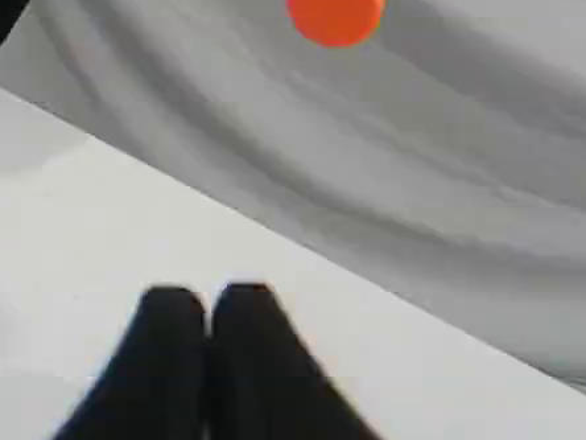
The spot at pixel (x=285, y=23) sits 1.31 metres from the camera.
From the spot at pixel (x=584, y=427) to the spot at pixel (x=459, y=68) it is 0.62 metres.
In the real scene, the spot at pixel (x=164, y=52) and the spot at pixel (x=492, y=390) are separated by 0.72 metres, point to point.
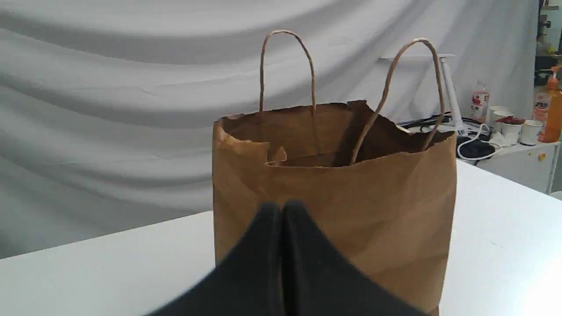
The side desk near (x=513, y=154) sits 1.59 metres from the camera.
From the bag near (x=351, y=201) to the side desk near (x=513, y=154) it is 1.54 metres.
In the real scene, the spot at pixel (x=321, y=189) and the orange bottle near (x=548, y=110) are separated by 1.71 metres, point to point.
